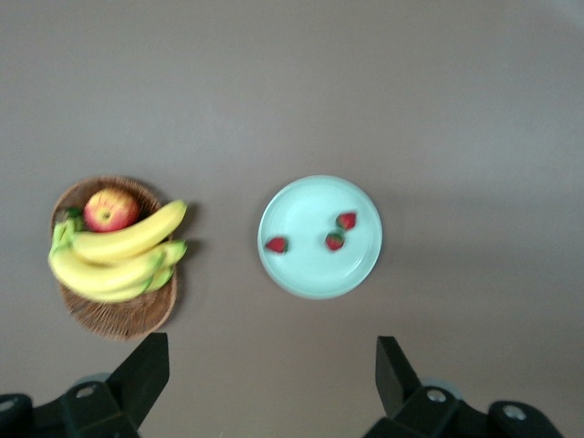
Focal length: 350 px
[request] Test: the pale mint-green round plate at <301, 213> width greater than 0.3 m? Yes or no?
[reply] No.
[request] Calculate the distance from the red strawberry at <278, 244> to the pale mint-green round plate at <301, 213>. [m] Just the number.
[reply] 0.063
